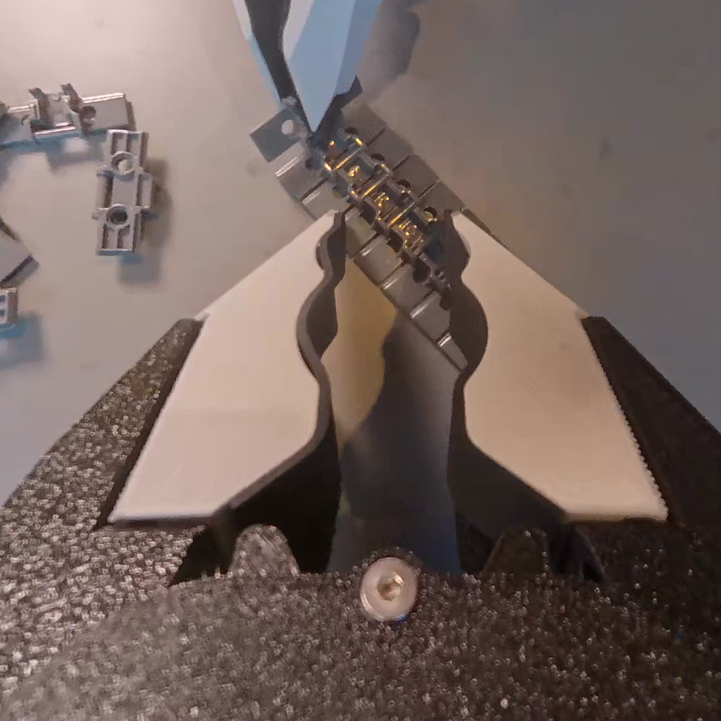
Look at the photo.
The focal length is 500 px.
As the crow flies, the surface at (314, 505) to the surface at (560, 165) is 135 mm.
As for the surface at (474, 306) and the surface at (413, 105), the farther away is the surface at (413, 105).
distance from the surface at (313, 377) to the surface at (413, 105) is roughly 116 mm
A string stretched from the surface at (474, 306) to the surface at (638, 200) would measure 102 mm.
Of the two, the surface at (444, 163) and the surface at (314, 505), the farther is the surface at (444, 163).
